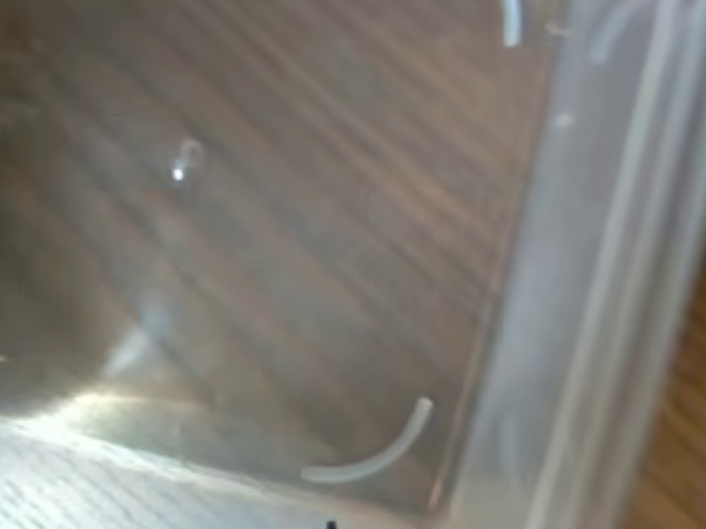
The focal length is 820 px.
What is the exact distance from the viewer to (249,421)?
0.215 m

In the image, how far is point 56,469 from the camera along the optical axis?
22.0 cm

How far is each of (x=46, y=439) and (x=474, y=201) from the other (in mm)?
131

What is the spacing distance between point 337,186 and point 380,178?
0.037 feet

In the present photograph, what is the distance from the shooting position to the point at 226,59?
21.5 cm

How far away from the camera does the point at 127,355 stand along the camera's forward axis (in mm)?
218

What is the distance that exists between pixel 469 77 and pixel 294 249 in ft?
0.203

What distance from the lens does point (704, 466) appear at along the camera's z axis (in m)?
0.205

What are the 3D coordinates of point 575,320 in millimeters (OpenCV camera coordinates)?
(56, 14, 207)

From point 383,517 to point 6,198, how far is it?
0.132 metres

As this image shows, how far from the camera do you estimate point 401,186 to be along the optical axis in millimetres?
211

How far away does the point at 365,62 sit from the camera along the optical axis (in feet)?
0.696

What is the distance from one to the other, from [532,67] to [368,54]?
0.135 feet

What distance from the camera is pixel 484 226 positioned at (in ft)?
0.687

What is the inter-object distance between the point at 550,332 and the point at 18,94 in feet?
0.502

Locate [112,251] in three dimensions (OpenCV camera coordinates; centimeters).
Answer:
(-6.4, -0.3, 21.8)

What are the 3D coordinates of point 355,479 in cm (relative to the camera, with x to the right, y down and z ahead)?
(0.1, 5.7, 21.3)

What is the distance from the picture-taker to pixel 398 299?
0.694 ft
